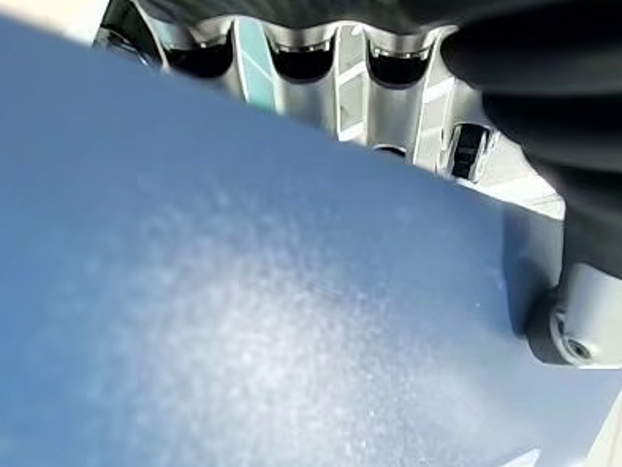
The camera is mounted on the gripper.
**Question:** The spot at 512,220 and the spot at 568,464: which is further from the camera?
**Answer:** spot at 568,464

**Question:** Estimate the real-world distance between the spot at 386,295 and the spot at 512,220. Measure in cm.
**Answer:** 2.9

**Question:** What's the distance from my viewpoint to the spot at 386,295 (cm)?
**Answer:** 8.0

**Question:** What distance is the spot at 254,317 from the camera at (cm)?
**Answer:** 6.8

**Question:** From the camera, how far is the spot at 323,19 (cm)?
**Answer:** 8.8

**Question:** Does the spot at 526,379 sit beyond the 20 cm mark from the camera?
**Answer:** No

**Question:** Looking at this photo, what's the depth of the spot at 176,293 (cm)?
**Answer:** 6.2

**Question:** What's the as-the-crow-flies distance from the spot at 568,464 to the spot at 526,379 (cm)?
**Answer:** 6.0

